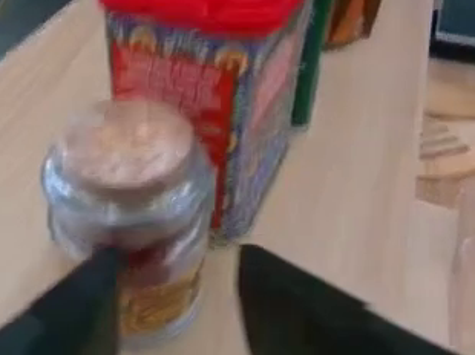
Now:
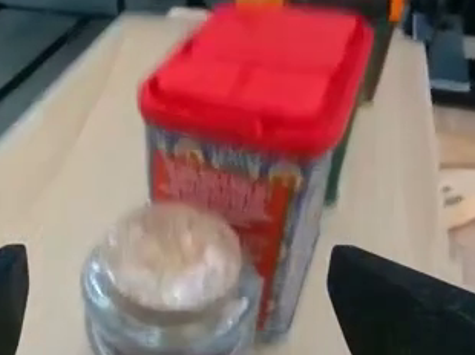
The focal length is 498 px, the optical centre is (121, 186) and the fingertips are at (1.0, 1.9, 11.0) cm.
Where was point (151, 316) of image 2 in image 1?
[102, 194]
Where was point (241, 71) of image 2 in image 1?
out of view
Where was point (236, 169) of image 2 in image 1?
[185, 54]
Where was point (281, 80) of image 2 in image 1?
out of view
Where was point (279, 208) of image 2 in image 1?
[227, 94]
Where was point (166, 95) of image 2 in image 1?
out of view
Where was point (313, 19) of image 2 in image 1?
out of view
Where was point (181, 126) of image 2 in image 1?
[133, 12]
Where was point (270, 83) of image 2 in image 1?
out of view
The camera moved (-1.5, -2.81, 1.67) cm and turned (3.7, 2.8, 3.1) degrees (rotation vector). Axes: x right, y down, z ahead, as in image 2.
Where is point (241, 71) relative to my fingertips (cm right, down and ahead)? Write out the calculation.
Same point in image 1: out of view, so can't triangulate
Depth by eye: about 12.6 cm
Right of the camera = (x - centre x) * depth / focal length = (241 - 121) * 12.6 / 498 = 3.0 cm
Down from the camera = (y - centre y) * depth / focal length = (71 - 186) * 12.6 / 498 = -2.9 cm
From the fingertips = (right, down, depth) - fingertips = (3.0, -2.9, 12.6) - (1.0, 1.9, 11.0) = (2.0, -4.8, 1.6) cm
If I closed now, would that point be between the fingertips? no
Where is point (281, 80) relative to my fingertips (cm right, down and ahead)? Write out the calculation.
Same point in image 1: out of view, so can't triangulate
Depth by eye: about 12.1 cm
Right of the camera = (x - centre x) * depth / focal length = (281 - 121) * 12.1 / 498 = 3.9 cm
Down from the camera = (y - centre y) * depth / focal length = (80 - 186) * 12.1 / 498 = -2.6 cm
From the fingertips = (right, down, depth) - fingertips = (3.9, -2.6, 12.1) - (1.0, 1.9, 11.0) = (2.9, -4.5, 1.1) cm
If I closed now, would that point be between the fingertips? no
